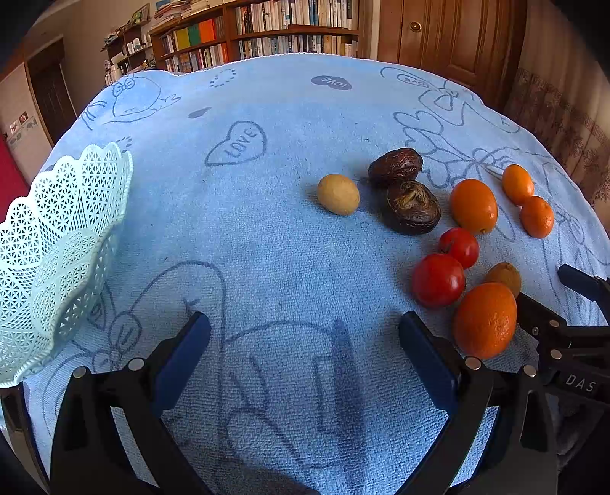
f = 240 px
If things can only be pushed rightward in the camera's view, which of the small tan fruit near (x=337, y=191) or the orange near (x=473, y=200) should be pushed to widen the gap between them? the orange
Using clock directions with 12 straight ahead, is the orange near (x=473, y=200) nearer 3 o'clock or 9 o'clock for someone behind the camera facing the same way? 3 o'clock
